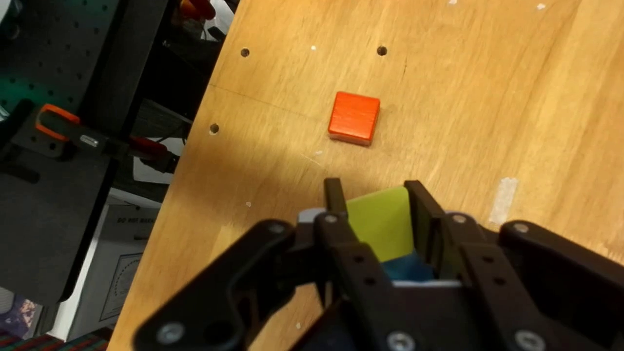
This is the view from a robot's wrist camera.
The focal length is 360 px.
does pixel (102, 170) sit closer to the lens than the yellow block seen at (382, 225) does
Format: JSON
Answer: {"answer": false}
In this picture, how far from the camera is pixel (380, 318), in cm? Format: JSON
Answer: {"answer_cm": 7.3}
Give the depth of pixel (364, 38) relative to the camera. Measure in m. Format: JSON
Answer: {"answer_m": 0.331}
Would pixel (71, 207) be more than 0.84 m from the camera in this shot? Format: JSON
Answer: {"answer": false}
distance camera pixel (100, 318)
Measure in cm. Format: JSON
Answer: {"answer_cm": 97.6}
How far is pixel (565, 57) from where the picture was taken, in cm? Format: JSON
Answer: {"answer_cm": 29.8}
